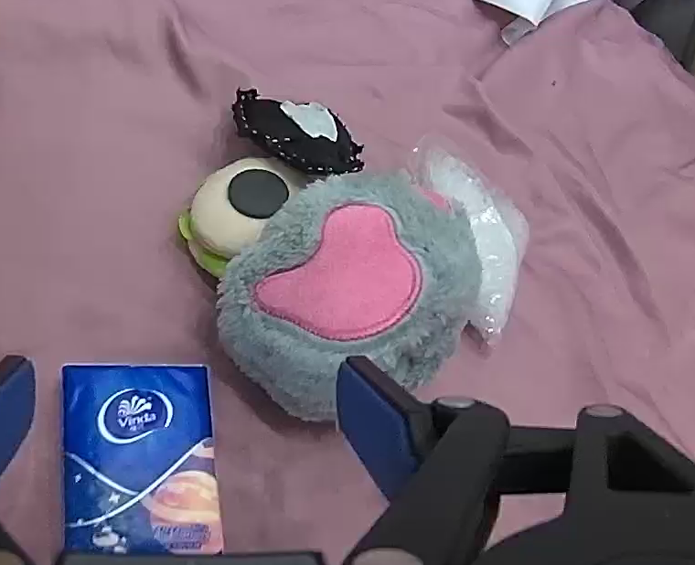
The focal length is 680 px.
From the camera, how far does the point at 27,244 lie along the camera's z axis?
23.6 centimetres

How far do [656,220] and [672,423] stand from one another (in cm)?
14.0

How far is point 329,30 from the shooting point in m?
0.362

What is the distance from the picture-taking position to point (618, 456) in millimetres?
94

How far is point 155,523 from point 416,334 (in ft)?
0.324

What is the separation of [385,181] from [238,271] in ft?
0.195

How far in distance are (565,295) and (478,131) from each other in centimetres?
10.4

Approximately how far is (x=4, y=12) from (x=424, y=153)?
21.2 centimetres

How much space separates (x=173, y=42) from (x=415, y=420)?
0.819 ft

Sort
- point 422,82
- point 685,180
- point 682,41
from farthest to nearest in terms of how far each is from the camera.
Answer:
point 682,41
point 685,180
point 422,82

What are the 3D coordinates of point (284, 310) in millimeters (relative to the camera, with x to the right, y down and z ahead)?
(-19, 9, 212)

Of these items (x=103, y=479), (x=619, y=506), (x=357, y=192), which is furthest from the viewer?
(x=357, y=192)

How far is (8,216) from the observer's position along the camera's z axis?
0.238 m

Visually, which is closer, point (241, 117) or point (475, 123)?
point (241, 117)

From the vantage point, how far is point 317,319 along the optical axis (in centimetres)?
20.9

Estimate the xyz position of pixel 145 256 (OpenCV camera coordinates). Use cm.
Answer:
(-7.7, -1.0, 25.4)

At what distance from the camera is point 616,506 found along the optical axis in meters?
0.075

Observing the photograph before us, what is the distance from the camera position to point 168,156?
278mm

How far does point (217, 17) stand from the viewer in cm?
32.7

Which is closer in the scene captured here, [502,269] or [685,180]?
[502,269]

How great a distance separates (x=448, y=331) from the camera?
0.720 feet

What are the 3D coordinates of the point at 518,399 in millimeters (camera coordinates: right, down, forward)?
(77, 52, 294)

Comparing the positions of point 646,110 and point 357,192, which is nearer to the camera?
point 357,192
